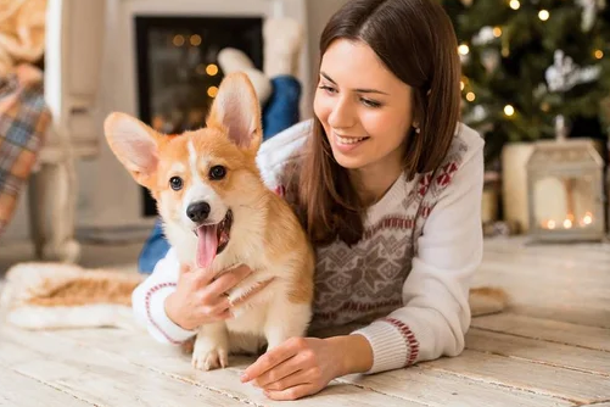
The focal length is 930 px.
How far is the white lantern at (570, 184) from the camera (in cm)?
332.6
